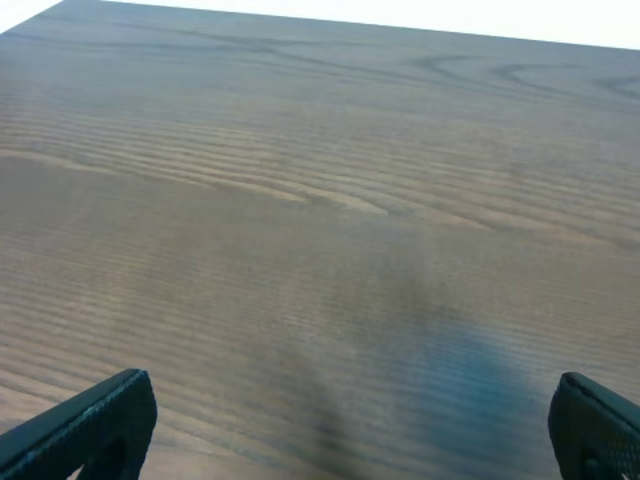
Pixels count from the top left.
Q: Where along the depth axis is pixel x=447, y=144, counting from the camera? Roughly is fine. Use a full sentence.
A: The z-distance from the camera to pixel x=447, y=144 is 0.37 metres.
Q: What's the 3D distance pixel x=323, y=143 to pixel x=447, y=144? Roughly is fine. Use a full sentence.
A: Measured point to point, pixel x=323, y=143 and pixel x=447, y=144 are 0.11 metres apart.
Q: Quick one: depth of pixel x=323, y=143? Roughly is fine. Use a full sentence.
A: The distance between the lens and pixel x=323, y=143 is 0.38 metres.
